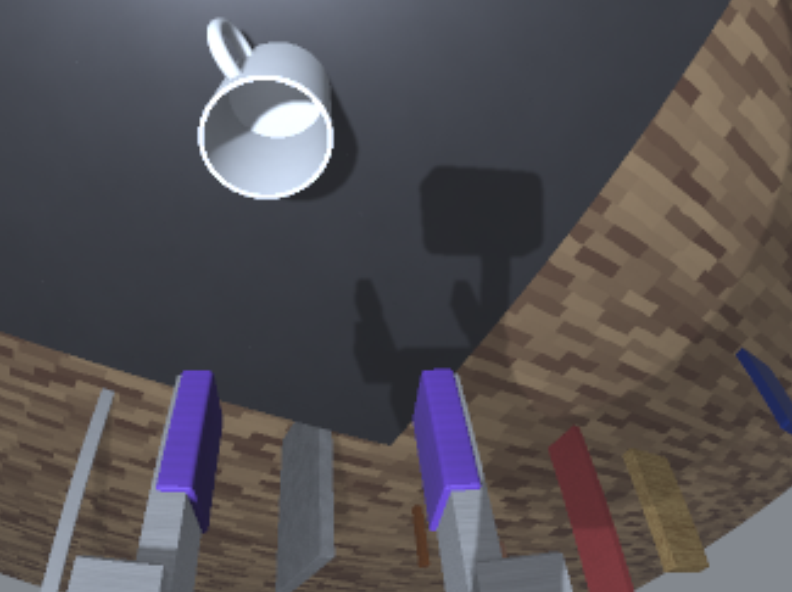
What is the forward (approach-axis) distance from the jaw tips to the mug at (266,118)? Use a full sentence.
The fingertips would come level with the mug at (266,118) after a forward move of 31.5 cm.

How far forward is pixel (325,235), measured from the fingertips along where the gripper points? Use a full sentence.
Depth-wise, along the approach, pixel (325,235) lies in front of the fingers by 32.1 cm.

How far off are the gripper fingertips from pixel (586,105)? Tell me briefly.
Distance from the fingertips to pixel (586,105): 39.0 cm.

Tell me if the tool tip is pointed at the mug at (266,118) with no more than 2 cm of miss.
Nope.

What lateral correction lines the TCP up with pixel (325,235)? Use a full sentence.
Laterally, pixel (325,235) lies away from the gripper tips by 0.6 cm to the right.

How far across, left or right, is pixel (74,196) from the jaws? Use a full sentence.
The horizontal offset in the image from the tool tip to pixel (74,196) is 22.4 cm to the left.

